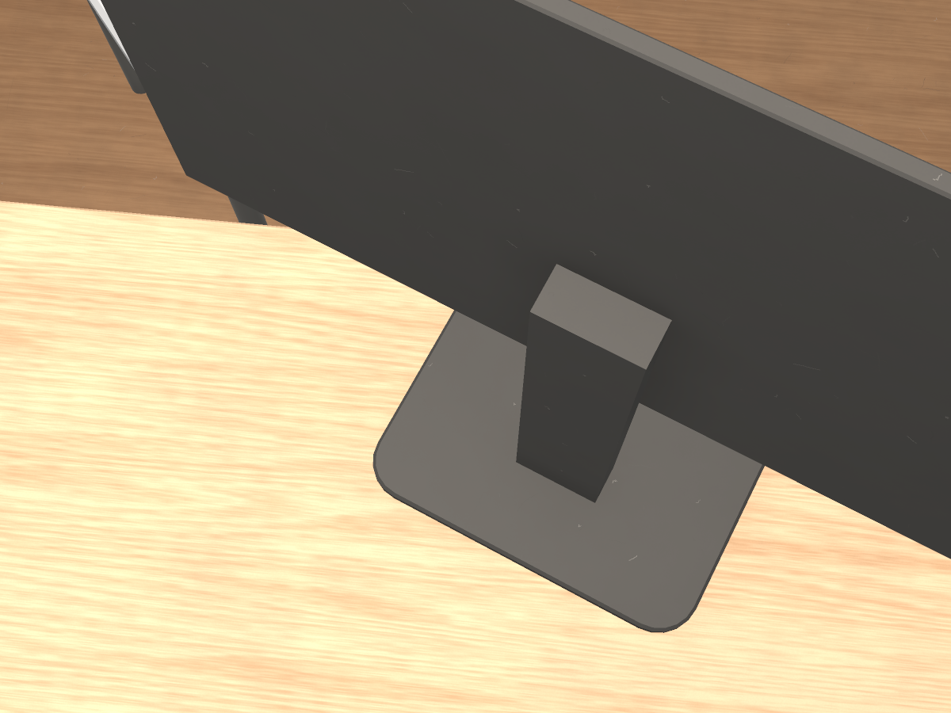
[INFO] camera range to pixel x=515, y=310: 64.8 cm
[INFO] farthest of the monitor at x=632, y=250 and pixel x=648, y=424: pixel x=648, y=424
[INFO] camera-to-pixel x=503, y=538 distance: 79.9 cm
